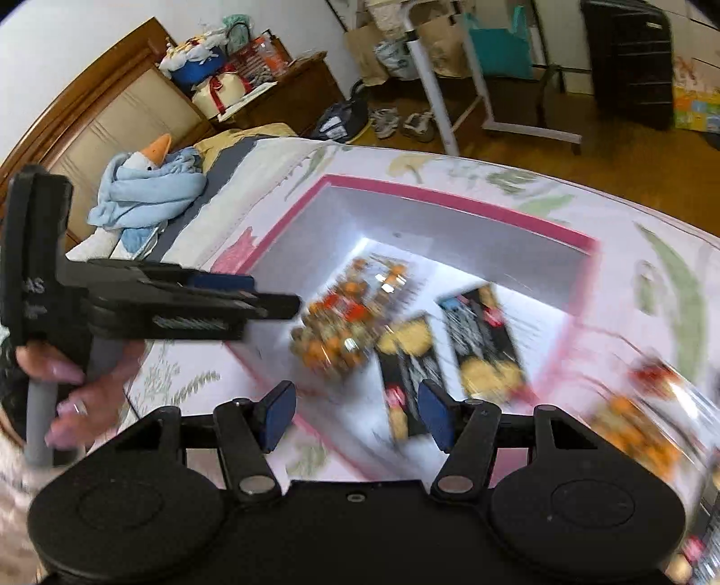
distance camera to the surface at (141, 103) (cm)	83
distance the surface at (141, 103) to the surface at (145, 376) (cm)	98
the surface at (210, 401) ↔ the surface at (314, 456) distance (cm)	18
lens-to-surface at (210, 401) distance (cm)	40
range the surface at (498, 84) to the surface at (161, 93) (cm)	129
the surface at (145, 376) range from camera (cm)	52
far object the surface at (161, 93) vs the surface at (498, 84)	surface at (498, 84)
